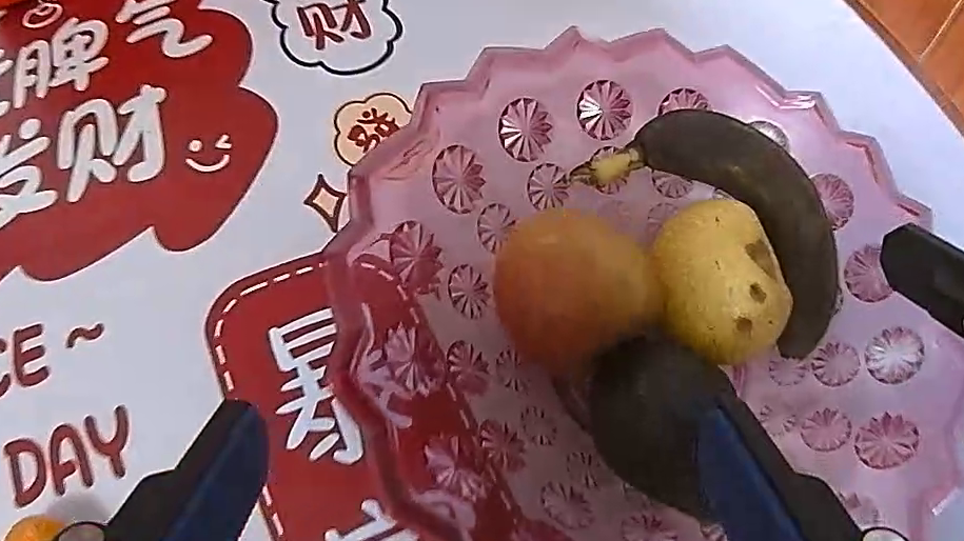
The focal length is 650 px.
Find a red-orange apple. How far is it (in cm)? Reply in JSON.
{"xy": [570, 291], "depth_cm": 23.0}
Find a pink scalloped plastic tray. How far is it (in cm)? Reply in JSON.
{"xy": [892, 395], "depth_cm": 23.8}
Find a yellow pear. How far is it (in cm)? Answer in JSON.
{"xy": [723, 296], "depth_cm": 24.0}
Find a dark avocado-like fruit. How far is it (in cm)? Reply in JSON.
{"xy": [654, 433], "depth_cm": 21.9}
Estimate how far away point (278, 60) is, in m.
0.368
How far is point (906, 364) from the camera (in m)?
0.242
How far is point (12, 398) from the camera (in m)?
0.245
